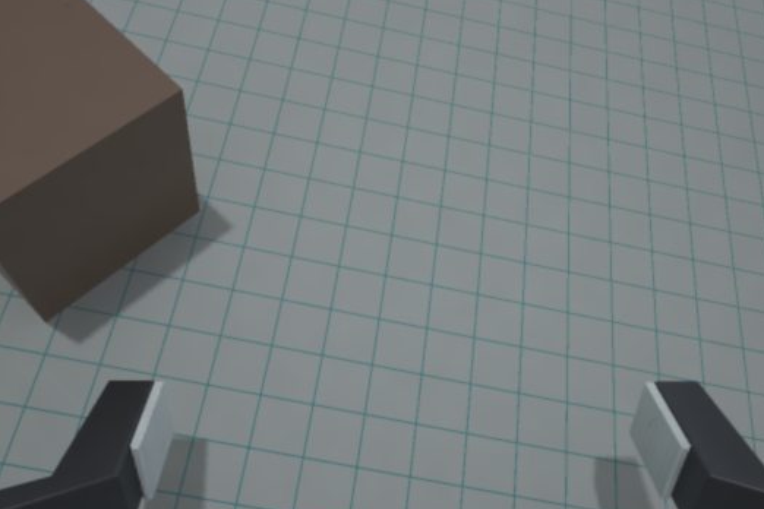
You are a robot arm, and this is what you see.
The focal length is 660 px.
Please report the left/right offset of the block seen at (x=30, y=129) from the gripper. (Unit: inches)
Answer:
2.8 inches left, approximately.
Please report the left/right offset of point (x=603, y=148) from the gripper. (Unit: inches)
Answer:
2.7 inches right, approximately.
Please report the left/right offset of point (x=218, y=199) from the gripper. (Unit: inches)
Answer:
1.8 inches left, approximately.
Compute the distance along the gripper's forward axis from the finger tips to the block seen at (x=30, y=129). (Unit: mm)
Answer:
Approximately 27 millimeters.
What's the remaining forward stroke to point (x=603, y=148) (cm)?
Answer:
10.2 centimeters ahead.
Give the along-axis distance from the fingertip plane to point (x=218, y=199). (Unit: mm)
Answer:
Point (x=218, y=199): 69 millimeters.
